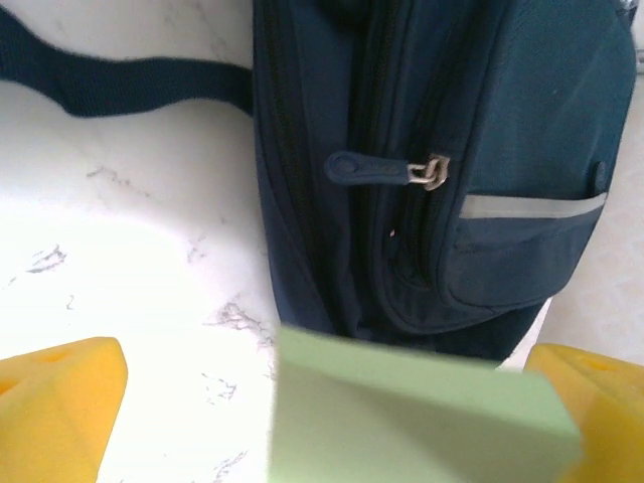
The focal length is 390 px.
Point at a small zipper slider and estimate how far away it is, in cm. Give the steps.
Location: (347, 168)
Endpoints: (325, 168), (447, 173)
Size in pixels = √((447 − 325)² + (173 − 168)²) = 122 px
Physical size ≈ 4.5 cm
Distance from the camera = focal length × physical size ÷ size in pixels = 390 × 4.5 ÷ 122 = 14.4 cm
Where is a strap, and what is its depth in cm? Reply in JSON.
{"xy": [93, 88], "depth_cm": 13.2}
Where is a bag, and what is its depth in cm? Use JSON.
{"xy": [437, 145], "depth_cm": 14.3}
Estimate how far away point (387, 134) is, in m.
0.14
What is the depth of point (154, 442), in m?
0.19
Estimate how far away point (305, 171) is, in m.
0.14
